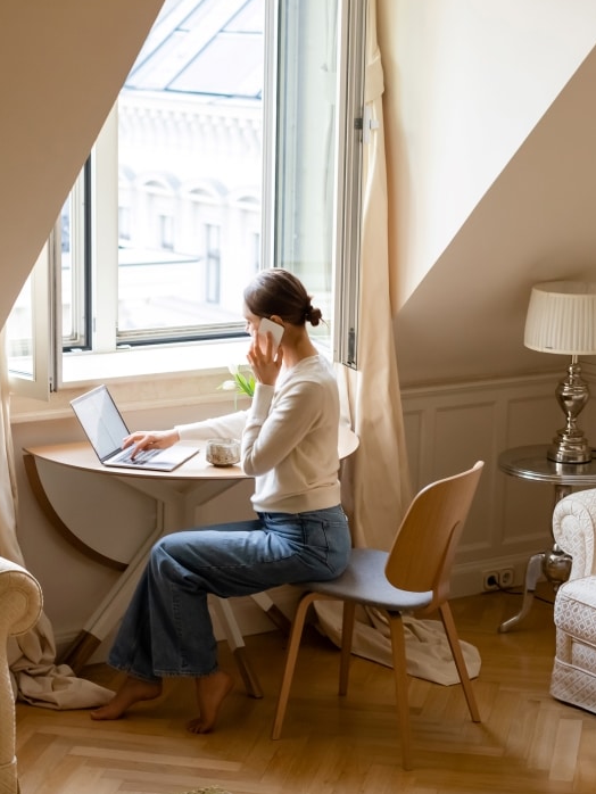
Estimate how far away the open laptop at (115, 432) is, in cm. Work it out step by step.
Opposite edges: (70, 401), (174, 470)
Physical span ~ 34.5 cm
Apparent span = sqrt((174 - 70)**2 + (470 - 401)**2) = 125 px
Focal length ~ 1470 px
Depth = focal length * physical span / apparent span = 1470 * 34.5 / 125 = 405.7 cm
